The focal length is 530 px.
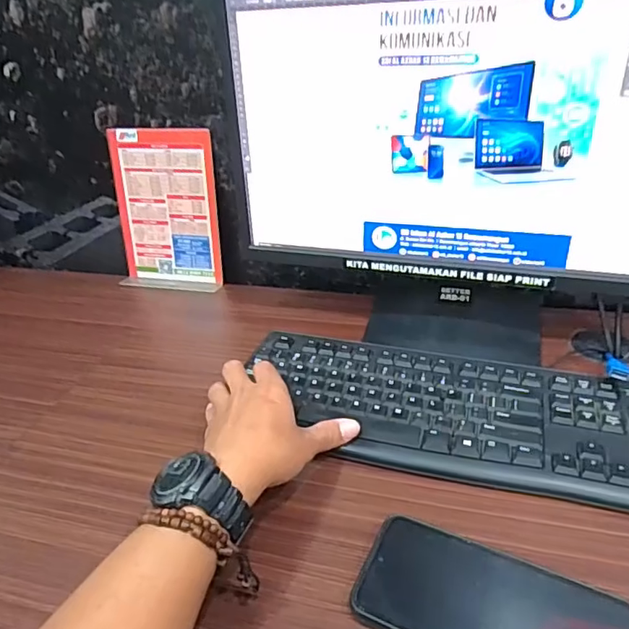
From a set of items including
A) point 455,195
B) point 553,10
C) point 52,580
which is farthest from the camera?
point 455,195

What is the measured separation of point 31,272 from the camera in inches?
32.26

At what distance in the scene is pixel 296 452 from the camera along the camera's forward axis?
0.390 m

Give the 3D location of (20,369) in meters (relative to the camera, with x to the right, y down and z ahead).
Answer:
(-0.346, 0.064, 0.621)

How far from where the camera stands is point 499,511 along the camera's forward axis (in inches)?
15.32

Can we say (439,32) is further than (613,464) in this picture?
Yes

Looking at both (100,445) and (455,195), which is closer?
(100,445)

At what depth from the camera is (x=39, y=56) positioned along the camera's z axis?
2.302 ft

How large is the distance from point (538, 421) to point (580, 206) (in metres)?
0.211

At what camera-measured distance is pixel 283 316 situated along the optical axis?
699 millimetres

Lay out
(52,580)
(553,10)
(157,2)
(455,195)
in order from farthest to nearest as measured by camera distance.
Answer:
(157,2) → (455,195) → (553,10) → (52,580)

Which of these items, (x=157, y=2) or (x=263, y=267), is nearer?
(x=157, y=2)

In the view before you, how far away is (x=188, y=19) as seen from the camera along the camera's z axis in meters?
0.626

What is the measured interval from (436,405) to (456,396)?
2.4cm

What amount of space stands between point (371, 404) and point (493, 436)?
0.107 m

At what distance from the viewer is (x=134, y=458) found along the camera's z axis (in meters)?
0.467

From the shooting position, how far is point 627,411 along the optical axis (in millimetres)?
453

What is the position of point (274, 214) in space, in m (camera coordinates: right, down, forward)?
(-0.046, -0.115, 0.606)

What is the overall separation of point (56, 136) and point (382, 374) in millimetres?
588

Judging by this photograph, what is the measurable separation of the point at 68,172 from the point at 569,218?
0.673 metres

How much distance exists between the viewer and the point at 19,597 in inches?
14.19

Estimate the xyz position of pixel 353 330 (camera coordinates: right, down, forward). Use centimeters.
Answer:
(4.7, 1.9, 63.2)

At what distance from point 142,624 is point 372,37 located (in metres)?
0.492
